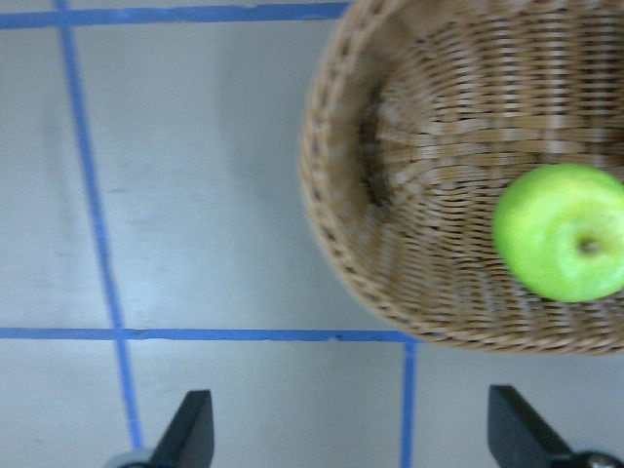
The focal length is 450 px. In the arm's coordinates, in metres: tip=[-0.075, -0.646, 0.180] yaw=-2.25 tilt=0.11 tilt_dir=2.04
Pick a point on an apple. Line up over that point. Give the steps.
Apple: pixel (558, 226)
Spot straight below the gripper: (342, 287)
Gap right in the picture ≈ 0.128 m
Gap up in the picture ≈ 0.036 m
Picture right, in the arm's axes = (cos(yaw), sin(yaw)) = (cos(-2.25), sin(-2.25)) = (-0.628, -0.778)
Picture up, in the arm's axes = (-sin(yaw), cos(yaw)) = (0.778, -0.628)
Move = gap right × picture right + gap up × picture up = 0.128 × (-0.628, -0.778) + 0.036 × (0.778, -0.628) = (-0.052, -0.122) m
Target = tip + move = (-0.075, -0.646) + (-0.052, -0.122) = (-0.127, -0.768) m
Length of the move = √((-0.052)² + (-0.122)²) = 0.133 m
Lined up before moving (within 0.02 m)? 0.133 ≥ 0.02, so no
